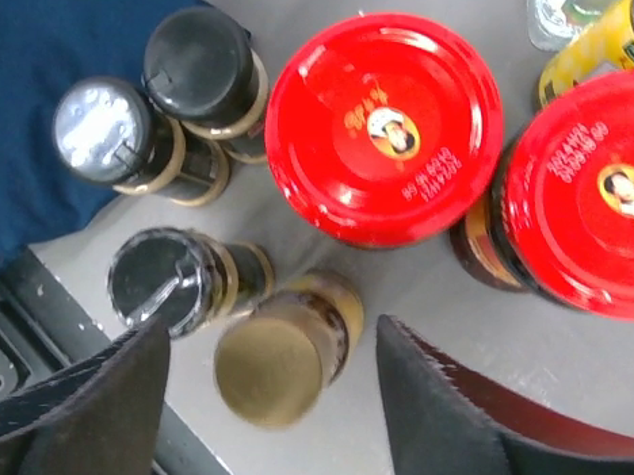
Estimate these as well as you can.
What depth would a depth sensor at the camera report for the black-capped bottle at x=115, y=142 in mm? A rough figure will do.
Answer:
191 mm
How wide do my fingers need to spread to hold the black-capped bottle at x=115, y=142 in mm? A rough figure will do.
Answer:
33 mm
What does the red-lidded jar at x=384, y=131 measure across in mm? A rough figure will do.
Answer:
64 mm
